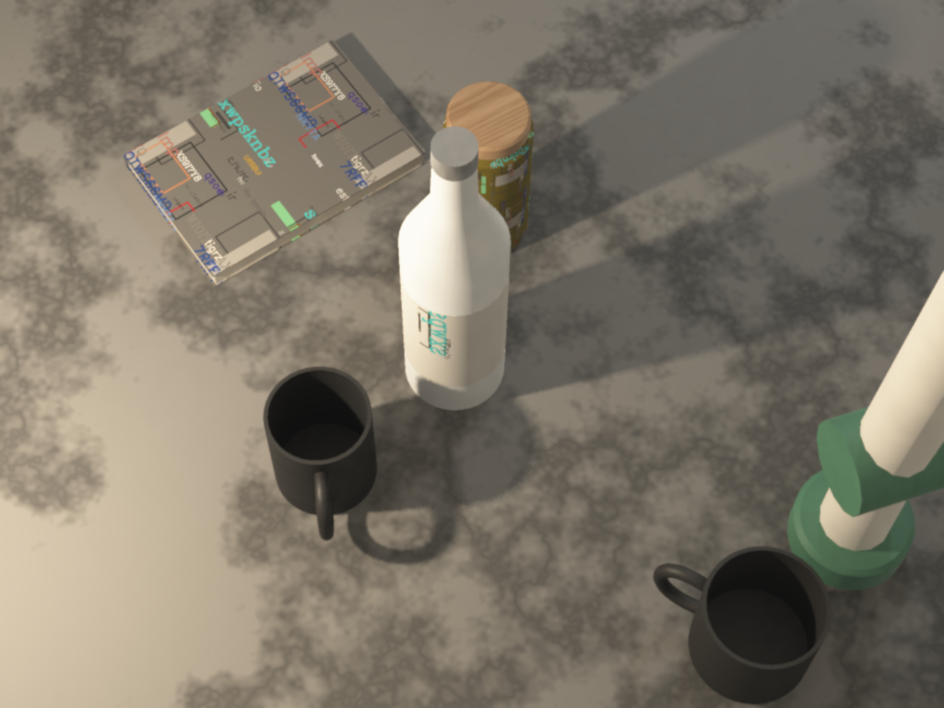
which nearer the book at 274,161 vs the bottle at 454,281: The bottle.
the spot at 771,193 z distance from camera: 4.8 ft.
the mug at 752,621 depth: 4.3 ft.
the spot at 1,584 camera depth: 4.3 ft.
measured distance the book at 274,161 to the spot at 1,584: 1.3 ft.
the spot at 796,578 depth estimate: 4.1 ft.
straight-line distance the bottle at 454,281 to the mug at 752,621: 1.1 ft.
